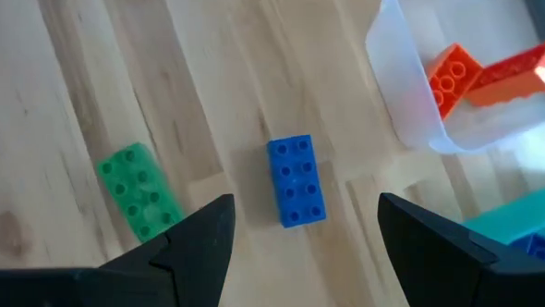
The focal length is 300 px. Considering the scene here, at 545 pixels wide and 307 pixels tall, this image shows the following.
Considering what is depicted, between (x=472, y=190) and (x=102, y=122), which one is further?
(x=472, y=190)

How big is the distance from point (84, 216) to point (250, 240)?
0.394ft

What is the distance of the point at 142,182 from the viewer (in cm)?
20.5

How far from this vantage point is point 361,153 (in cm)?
24.6

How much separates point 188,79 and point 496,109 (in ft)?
0.890

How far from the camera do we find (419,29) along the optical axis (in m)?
0.261

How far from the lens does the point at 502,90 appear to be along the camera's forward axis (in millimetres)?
226

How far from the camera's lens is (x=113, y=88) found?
225mm

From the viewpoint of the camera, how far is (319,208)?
215mm

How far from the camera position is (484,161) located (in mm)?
260

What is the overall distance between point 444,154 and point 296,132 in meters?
0.134

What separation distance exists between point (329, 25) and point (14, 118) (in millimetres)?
248

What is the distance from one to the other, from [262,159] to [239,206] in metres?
0.040

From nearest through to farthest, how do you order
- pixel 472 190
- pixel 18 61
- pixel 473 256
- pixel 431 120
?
pixel 473 256
pixel 431 120
pixel 18 61
pixel 472 190

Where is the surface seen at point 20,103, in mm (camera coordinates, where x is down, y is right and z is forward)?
(-36, -179, 216)

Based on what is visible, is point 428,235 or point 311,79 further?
point 311,79

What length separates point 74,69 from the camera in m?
0.223

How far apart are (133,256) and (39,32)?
23.9 centimetres

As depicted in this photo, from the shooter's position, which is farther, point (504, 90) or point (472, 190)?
point (472, 190)

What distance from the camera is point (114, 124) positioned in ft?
0.732

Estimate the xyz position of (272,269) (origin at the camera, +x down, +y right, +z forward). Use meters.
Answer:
(0.089, 0.001, 0.230)

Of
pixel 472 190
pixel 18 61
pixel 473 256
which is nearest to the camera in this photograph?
pixel 473 256

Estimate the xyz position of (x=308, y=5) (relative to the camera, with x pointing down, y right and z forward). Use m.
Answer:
(-0.125, 0.031, 0.250)
